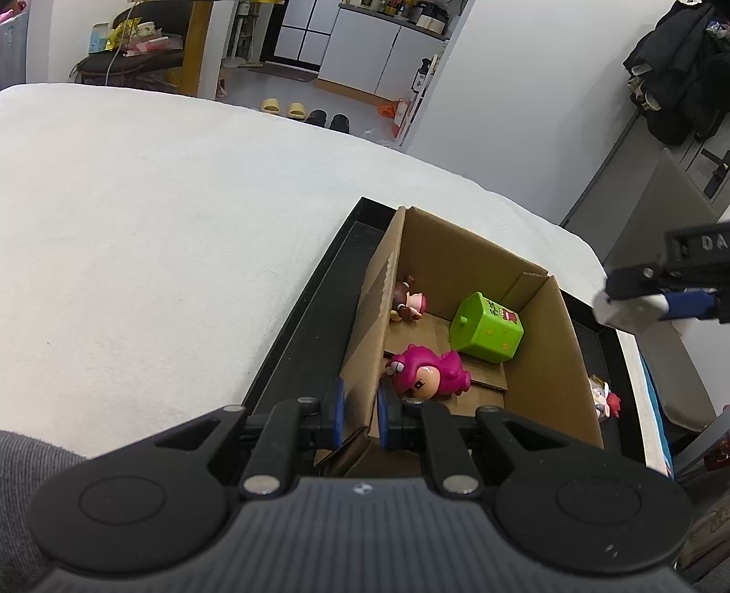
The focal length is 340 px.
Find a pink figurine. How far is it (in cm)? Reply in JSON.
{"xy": [416, 371], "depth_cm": 24.6}
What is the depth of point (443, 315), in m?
0.333
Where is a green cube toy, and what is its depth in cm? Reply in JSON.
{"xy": [485, 330], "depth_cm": 28.0}
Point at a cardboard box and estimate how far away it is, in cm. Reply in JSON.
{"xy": [543, 383], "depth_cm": 24.2}
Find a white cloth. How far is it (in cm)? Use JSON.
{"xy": [165, 229], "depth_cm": 31.1}
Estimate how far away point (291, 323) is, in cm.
26.0
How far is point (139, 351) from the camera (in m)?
0.218
